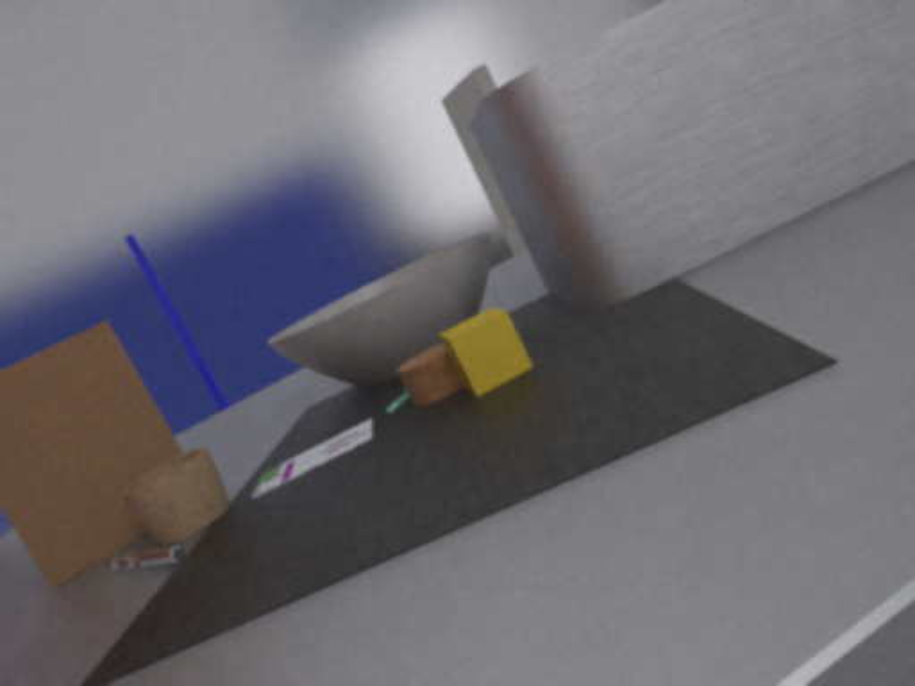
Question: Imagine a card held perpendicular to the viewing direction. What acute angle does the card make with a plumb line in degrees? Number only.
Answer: 9

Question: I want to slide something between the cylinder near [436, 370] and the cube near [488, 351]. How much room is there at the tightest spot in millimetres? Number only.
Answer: 4

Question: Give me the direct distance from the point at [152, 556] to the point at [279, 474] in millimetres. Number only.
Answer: 101

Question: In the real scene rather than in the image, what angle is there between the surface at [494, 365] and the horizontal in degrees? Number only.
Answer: 90

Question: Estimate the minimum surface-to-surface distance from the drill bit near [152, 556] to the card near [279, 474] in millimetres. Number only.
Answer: 64

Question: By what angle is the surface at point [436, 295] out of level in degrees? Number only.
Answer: 58

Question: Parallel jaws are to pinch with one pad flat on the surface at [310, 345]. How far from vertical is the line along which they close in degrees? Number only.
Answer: 64

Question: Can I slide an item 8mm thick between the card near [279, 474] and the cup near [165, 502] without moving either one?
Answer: yes

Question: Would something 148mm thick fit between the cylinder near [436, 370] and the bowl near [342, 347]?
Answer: no

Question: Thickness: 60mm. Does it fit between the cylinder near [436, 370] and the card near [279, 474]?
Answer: no

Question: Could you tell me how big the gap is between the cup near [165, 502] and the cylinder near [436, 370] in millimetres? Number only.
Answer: 133

